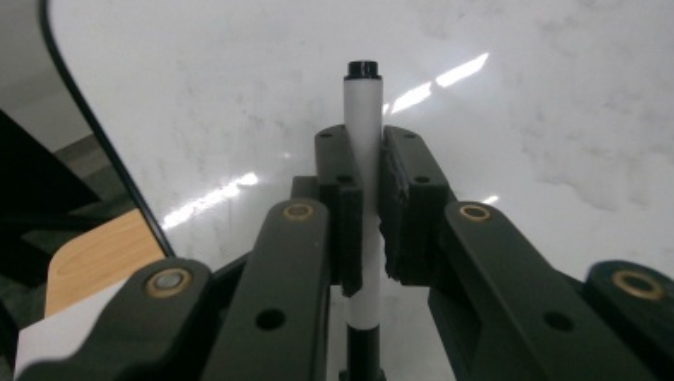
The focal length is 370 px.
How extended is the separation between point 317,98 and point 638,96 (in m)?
0.126

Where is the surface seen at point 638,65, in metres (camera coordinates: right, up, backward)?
(0.118, 0.049, -0.143)

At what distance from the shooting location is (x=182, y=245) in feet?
0.394

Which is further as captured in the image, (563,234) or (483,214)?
(563,234)

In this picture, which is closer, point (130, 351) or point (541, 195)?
point (130, 351)

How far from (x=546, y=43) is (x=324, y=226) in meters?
0.120

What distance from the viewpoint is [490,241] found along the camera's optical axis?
0.071 m

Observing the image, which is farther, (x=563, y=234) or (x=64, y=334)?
(x=64, y=334)

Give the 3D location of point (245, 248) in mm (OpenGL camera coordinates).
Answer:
(-30, -19, -122)

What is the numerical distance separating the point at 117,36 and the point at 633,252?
0.659ft

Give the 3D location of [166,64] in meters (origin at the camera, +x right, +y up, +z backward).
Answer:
(-0.056, 0.041, -0.121)

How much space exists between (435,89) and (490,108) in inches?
0.86

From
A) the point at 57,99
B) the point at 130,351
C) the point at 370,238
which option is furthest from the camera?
the point at 57,99

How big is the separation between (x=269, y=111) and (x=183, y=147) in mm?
30

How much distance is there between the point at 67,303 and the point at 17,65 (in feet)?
3.611

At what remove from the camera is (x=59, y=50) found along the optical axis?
11.8 cm

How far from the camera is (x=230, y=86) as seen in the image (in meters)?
0.123

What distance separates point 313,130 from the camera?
0.126 meters

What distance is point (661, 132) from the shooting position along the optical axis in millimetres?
144

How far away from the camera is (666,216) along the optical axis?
0.143 metres

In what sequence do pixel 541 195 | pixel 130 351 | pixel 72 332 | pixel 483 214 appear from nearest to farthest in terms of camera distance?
pixel 130 351, pixel 483 214, pixel 541 195, pixel 72 332

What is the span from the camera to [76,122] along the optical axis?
1246 millimetres

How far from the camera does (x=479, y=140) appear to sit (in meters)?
0.133
